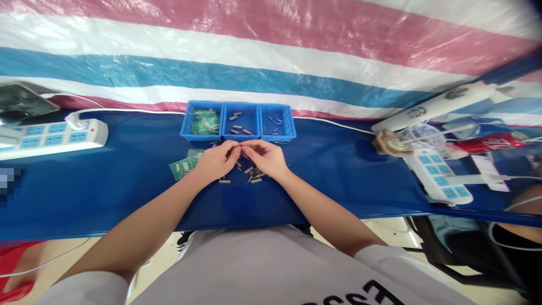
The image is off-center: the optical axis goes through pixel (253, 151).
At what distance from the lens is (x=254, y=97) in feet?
1.27

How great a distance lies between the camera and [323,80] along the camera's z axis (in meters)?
0.32

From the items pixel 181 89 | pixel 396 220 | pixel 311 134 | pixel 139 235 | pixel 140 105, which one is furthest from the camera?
pixel 396 220

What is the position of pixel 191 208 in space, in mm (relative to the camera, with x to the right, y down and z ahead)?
(-147, 180, 317)

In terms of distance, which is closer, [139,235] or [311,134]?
[139,235]

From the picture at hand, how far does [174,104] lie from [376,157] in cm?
70.8

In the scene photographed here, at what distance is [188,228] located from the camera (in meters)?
0.32

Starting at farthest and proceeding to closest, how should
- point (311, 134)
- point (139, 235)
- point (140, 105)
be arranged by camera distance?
point (311, 134)
point (140, 105)
point (139, 235)

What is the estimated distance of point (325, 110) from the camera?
1.415 feet

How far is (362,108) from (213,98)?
0.45 m

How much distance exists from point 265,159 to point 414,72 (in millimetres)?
403

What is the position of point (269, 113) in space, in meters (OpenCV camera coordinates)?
(0.051, -0.161, 0.423)

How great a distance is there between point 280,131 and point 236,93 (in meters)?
0.19

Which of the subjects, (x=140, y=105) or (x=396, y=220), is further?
(x=396, y=220)

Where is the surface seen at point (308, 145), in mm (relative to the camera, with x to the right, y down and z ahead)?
(277, -38, 665)

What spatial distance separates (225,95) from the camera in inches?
14.41

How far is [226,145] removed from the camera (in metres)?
0.28

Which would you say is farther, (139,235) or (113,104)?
(113,104)

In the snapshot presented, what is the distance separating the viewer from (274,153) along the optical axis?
0.932ft

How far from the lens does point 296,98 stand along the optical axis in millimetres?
391

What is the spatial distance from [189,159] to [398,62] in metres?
0.53

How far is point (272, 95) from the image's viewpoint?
380mm

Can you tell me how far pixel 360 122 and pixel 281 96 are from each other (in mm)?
329
